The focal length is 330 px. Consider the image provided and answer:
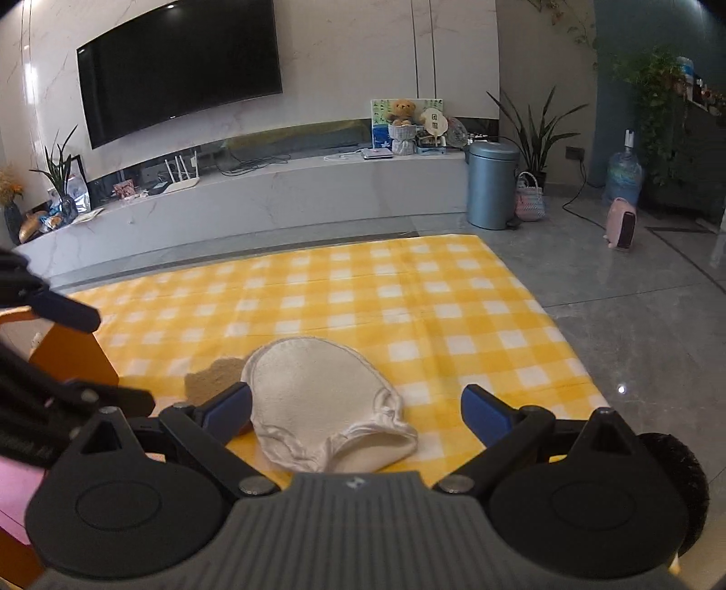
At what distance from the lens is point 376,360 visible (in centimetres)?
31.9

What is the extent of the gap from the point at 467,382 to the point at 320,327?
0.537ft

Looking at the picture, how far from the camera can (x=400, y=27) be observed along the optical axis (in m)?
1.25

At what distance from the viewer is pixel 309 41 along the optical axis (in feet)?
4.17

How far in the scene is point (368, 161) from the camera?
1456 mm

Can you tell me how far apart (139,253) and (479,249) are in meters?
1.78

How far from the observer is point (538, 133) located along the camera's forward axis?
152.9cm

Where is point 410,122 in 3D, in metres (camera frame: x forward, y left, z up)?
(1.479, -0.252, 0.887)

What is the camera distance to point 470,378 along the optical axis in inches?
11.46

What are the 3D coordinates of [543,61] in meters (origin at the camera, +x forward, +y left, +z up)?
(1.338, -1.043, 1.371)

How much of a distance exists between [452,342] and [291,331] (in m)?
0.17

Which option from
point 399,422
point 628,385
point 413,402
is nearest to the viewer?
point 399,422

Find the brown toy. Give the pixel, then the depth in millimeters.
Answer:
(210, 379), 272 millimeters

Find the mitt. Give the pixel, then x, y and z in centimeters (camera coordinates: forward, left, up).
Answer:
(317, 400), at (25.6, 3.2, -7.3)

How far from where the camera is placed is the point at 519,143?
1.63 metres

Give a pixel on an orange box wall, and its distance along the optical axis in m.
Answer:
(73,356), 0.247 m

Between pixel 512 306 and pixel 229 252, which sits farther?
pixel 229 252

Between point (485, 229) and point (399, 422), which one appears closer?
point (399, 422)

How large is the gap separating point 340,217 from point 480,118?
947 millimetres

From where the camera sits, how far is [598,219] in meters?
1.53
